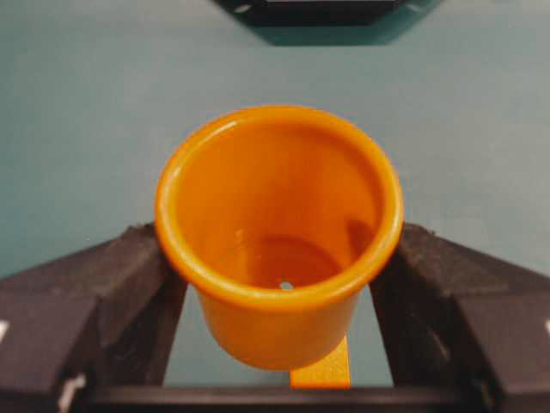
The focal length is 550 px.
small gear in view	NO
point (436, 53) observed depth	14.1in
pixel of the cup	(279, 249)
